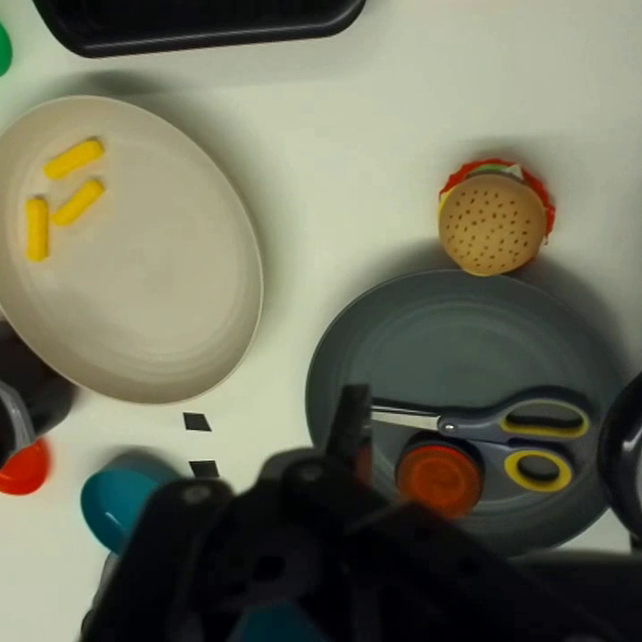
1. After a vertical flip of this frame, where would the whitish plate at pixel (131, 310) appear: left or right?
left
2. If the robot shifts sideways to the camera's left, does it go toward or away from the red disc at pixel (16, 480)?
toward
3. Which way should the red disc be pushed to move it toward the nearest side edge of the photo, right or left?
left
4. To slide the dark grey plate at pixel (456, 340) away from the centre of the photo, which side of it should you push on, right or left?
left
